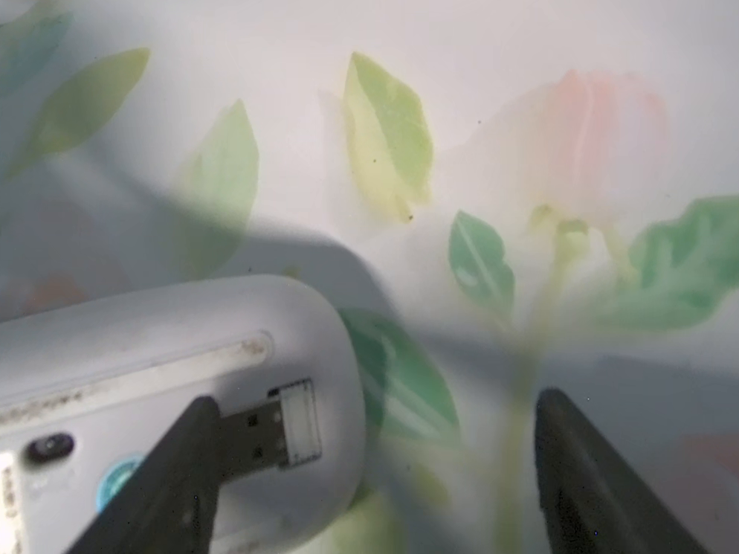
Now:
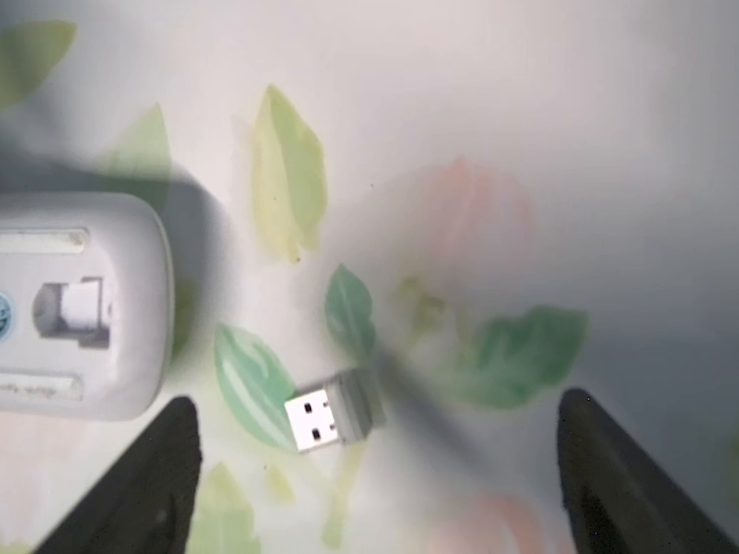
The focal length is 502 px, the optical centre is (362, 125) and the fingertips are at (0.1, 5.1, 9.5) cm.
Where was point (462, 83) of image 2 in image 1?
[556, 1]
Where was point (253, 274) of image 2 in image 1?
[362, 245]
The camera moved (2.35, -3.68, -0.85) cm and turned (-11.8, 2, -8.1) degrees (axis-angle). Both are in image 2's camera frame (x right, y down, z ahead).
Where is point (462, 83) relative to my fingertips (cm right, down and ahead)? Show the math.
Same point in image 1: (556, 1)
Lens distortion: small
Corrected for the turn = (556, 1) rotated by (11.8, -2, 8.1) degrees = (573, -83)
Disparity in y = -83 − 83 = -166 px
Pixels from centre = -83 − 125 = -208 px
Depth = (focal length × move down − pixels from centre × move ahead) ÷ disparity = (502 × (-3.68) − (-208) × (-0.85)) ÷ (-166) = (-1847.36 − 176.8) ÷ (-166) = -2024.16 ÷ (-166) = 12.2 cm
Right of the camera = (x − centre x) × depth ÷ focal length = (462 − 362) × 12.2 ÷ 502 = 2.4 cm
Down from the camera = (y − centre y) × depth ÷ focal length = (83 − 125) × 12.2 ÷ 502 = -1.0 cm
From the fingertips = (right, down, depth) − fingertips = (2.4, -1.0, 12.2) − (0.1, 5.1, 9.5) = (2.3, -6.1, 2.7) cm
Would closing now pinch that exact spot? no
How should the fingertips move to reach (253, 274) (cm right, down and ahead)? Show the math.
Same point in image 1: (362, 245)
Lens distortion: small
Corrected for the turn = (362, 245) rotated by (11.8, -2, 8.1) degrees = (335, 137)
Disparity in y = 137 − 274 = -137 px
Pixels from centre = 137 − 125 = 12 px
Depth = (focal length × move down − pixels from centre × move ahead) ÷ disparity = (502 × (-3.68) − 12 × (-0.85)) ÷ (-137) = (-1847.36 − (-10.2)) ÷ (-137) = -1837.16 ÷ (-137) = 13.4 cm
Right of the camera ≈ -2.9 cm
Down from the camera ≈ 3.7 cm
From the fingertips = (right, down, depth) − fingertips = (-2.9, 3.7, 13.4) − (0.1, 5.1, 9.5) = (-3.0, -1.4, 3.9) cm
Would closing now pinch that exact spot? no
